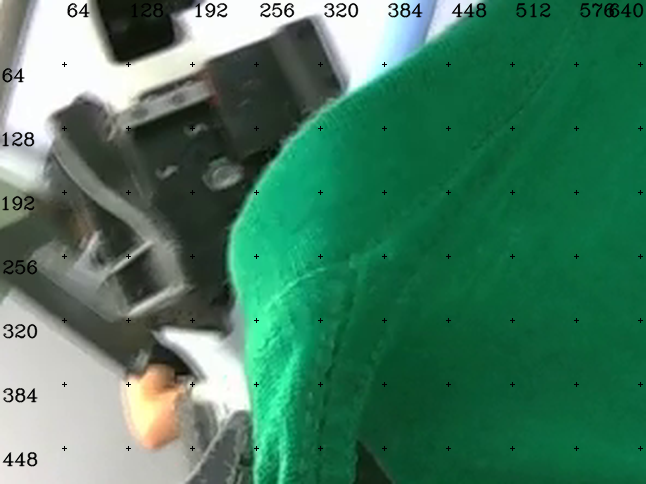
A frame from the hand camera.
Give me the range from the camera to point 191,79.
0.414 metres.
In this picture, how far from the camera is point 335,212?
0.123 metres.
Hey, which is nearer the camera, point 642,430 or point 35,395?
Point 642,430.
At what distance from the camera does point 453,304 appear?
0.157 metres.
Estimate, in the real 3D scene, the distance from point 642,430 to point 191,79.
0.294 metres.
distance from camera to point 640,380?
0.178 metres.
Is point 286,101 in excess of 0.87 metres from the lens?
No.
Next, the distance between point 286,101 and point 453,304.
0.267 metres.
